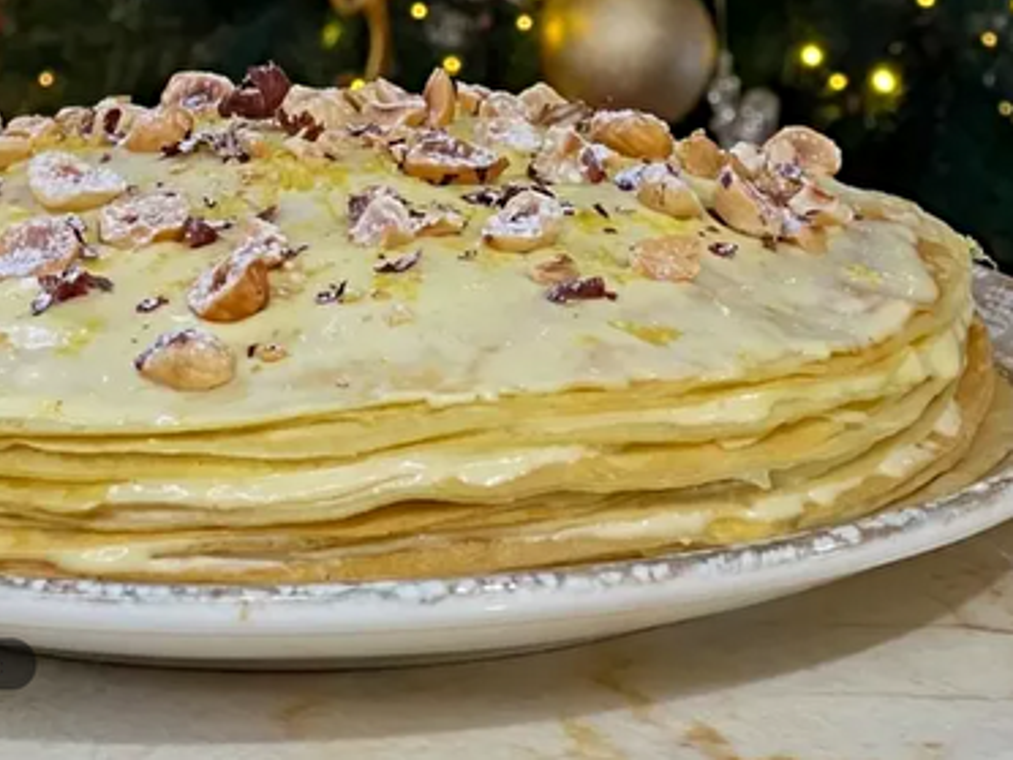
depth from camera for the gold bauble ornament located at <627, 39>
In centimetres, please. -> approximately 100.8 cm
